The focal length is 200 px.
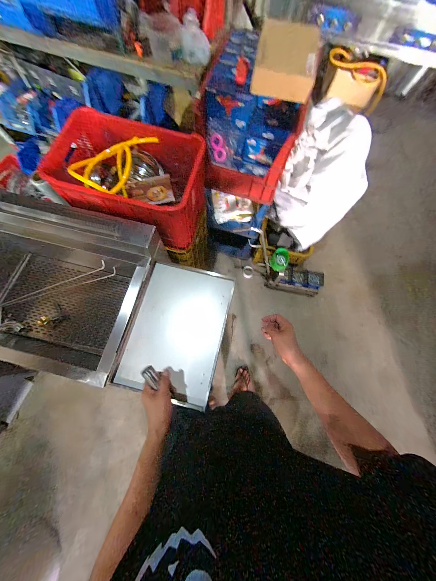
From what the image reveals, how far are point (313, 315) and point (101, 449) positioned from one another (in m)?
1.747

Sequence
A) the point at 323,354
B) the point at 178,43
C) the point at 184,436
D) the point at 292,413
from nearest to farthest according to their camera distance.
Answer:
1. the point at 184,436
2. the point at 178,43
3. the point at 292,413
4. the point at 323,354

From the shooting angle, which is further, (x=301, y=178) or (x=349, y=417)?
(x=301, y=178)

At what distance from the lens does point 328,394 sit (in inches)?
17.38

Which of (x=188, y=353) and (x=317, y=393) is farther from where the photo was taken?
(x=188, y=353)

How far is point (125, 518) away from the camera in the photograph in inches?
13.62

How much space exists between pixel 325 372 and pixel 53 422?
1.935 meters

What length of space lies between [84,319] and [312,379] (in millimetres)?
952

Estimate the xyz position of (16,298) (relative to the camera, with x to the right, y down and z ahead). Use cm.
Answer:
(-91.0, 3.4, 88.6)

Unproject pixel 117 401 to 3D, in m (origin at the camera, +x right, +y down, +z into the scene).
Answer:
(-0.695, 0.771, 1.359)

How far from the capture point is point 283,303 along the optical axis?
62.88 inches

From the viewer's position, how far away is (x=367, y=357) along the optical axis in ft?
4.860

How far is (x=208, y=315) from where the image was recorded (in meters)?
0.748

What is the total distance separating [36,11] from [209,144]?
0.709m

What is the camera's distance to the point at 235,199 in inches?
45.26

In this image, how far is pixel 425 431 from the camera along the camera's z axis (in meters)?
1.286

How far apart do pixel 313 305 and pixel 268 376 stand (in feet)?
2.146

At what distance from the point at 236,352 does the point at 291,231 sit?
0.924 metres

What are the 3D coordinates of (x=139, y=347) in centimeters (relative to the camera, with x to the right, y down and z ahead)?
(-28.0, 20.4, 69.9)

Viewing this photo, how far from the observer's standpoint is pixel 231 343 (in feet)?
4.823

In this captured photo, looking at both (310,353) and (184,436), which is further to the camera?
(310,353)

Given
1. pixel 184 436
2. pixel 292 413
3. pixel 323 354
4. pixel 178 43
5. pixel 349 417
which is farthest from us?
pixel 323 354

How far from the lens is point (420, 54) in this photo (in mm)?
1599
